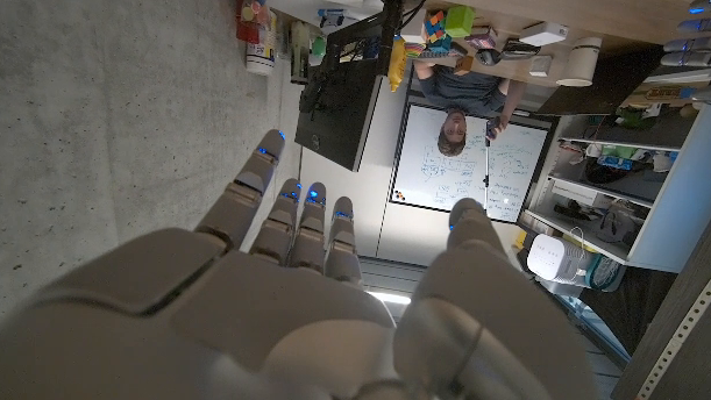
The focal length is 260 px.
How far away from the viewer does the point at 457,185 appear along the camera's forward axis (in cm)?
218.1

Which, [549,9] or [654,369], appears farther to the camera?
[654,369]

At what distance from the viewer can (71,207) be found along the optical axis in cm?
46.5

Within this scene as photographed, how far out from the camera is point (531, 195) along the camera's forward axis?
2.212 metres

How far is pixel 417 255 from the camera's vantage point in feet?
8.588

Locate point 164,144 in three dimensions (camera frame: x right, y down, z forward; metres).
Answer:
(-0.492, -0.131, 0.673)

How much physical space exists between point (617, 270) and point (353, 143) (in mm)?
2195

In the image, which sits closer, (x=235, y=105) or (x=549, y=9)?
(x=549, y=9)

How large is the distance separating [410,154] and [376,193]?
52.4 cm

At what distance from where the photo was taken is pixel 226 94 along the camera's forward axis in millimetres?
952

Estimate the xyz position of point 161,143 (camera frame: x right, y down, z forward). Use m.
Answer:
(-0.492, -0.131, 0.661)

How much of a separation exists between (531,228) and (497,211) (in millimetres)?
340

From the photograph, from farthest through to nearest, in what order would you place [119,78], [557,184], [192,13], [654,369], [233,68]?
[557,184] > [654,369] > [233,68] > [192,13] > [119,78]

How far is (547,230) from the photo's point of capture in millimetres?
2080

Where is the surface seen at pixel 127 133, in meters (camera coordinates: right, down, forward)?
(-0.489, -0.132, 0.561)

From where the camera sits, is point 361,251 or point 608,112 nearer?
point 608,112

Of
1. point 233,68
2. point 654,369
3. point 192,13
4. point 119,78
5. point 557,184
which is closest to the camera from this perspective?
point 119,78

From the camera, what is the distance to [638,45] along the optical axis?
2.301ft

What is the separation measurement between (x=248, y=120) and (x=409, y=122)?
1.295m

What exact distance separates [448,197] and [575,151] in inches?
40.38

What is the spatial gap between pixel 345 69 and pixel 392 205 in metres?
1.600

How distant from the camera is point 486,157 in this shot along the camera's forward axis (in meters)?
2.069

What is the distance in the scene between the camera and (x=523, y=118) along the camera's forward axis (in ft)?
6.697
